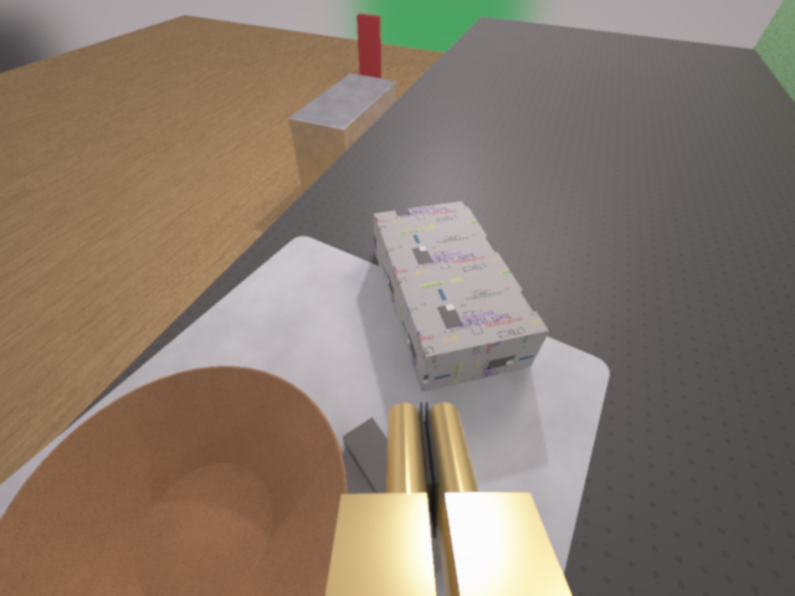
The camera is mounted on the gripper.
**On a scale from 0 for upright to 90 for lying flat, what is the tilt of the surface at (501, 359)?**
0°

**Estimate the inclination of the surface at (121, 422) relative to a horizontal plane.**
43°

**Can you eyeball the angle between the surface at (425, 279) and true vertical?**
90°

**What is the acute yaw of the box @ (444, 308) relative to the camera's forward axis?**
16°

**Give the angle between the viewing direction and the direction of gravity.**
42°

